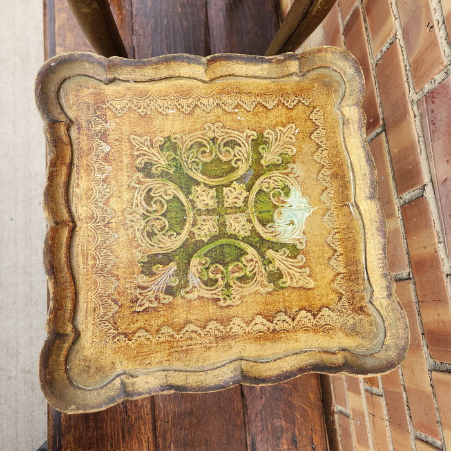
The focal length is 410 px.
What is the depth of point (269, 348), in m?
0.455
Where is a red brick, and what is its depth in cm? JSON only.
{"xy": [417, 369], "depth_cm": 50.4}
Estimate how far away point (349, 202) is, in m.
0.468
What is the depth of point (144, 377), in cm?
43.7
